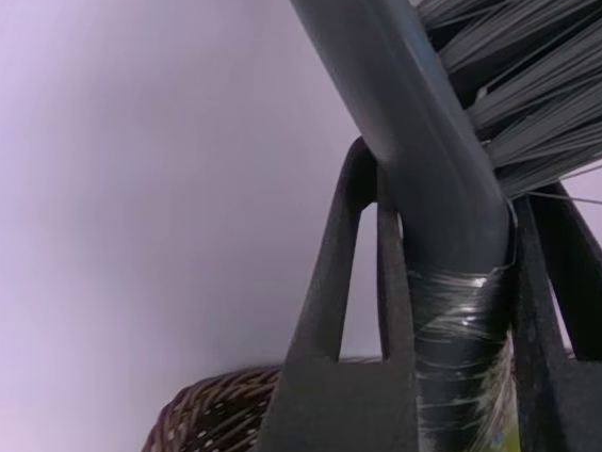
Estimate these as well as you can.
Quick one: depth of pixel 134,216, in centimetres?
around 28.0 centimetres
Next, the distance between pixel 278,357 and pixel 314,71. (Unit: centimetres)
around 14.1 centimetres
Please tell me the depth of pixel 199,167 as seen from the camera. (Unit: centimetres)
around 26.2 centimetres
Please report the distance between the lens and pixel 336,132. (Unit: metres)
around 0.246 metres
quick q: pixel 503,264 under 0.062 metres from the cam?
no
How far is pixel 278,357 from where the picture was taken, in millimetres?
around 319 millimetres
